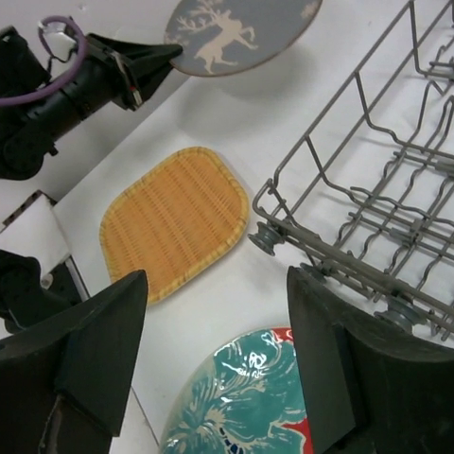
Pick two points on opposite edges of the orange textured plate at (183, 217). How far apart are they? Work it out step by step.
Actual size ~ 19.9 cm
Opposite edges: (109, 272), (233, 177)
Size in the image = sqrt((233 - 109)**2 + (272 - 177)**2) = 156 px
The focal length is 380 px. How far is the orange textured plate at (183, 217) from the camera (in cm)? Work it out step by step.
Depth = focal length * actual size / size in the image = 380 * 19.9 / 156 = 48.5 cm
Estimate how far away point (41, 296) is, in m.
0.423
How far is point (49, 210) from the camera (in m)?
0.650
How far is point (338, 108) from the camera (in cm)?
46.7
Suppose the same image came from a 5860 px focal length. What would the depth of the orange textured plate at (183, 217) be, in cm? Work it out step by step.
Depth = focal length * actual size / size in the image = 5860 * 19.9 / 156 = 747.5 cm
